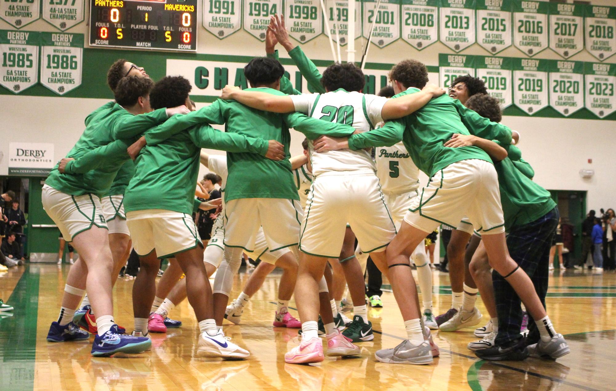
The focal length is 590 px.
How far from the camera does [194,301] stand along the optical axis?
3617 mm

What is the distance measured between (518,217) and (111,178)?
285 centimetres

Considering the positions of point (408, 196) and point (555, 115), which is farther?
point (555, 115)

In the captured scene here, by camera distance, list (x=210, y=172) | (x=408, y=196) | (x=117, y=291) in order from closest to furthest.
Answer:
(x=408, y=196) < (x=117, y=291) < (x=210, y=172)

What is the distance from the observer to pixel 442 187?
354 centimetres

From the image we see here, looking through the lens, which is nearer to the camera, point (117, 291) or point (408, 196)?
point (408, 196)

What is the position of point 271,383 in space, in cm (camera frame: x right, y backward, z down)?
(-18, -299, 95)

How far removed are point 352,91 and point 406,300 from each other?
1.43 metres

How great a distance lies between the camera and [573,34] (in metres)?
18.3

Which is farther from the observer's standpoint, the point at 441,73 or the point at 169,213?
the point at 441,73

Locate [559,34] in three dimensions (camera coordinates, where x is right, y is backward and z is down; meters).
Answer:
(7.77, -18.19, -4.97)

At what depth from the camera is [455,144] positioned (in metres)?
3.62

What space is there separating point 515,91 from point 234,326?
1544 cm

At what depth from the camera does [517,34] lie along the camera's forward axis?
707 inches

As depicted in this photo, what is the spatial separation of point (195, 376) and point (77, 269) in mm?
1621

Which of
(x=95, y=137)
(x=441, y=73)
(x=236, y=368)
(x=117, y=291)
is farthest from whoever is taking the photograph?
(x=441, y=73)

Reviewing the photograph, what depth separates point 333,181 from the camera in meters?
3.56

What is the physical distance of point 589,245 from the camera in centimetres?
1761

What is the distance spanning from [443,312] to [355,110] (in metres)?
3.23

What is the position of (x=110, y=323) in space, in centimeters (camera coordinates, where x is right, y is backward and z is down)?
(-122, -363, 79)

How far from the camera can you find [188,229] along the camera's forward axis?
3.67 metres

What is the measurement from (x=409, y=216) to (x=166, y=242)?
1517 millimetres

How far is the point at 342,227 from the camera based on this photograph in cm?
356
